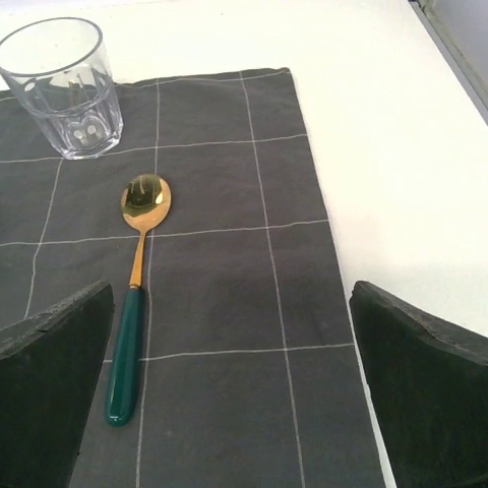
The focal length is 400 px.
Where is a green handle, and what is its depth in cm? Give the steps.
Pixel: (125, 368)
Opposite edges: (118, 425), (134, 287)
Apparent size = √((134 − 118)² + (425 − 287)²) = 139 px
Physical size ≈ 8.6 cm
Distance from the camera = focal length × physical size / apparent size = 400 × 8.6 / 139 = 24.7 cm
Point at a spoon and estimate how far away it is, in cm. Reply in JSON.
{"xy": [145, 200], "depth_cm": 29.9}
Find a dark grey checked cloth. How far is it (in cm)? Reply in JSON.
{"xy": [254, 402], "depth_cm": 22.9}
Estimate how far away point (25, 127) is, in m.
0.387
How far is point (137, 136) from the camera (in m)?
0.367
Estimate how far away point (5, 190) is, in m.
0.338
